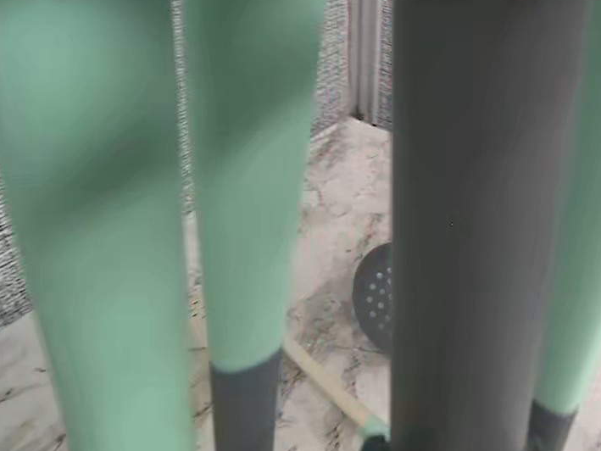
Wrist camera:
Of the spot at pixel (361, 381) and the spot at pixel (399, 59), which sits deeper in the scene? the spot at pixel (361, 381)
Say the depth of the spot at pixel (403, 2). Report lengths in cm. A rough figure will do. 5 cm
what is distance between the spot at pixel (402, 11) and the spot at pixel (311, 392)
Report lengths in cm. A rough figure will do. 45 cm
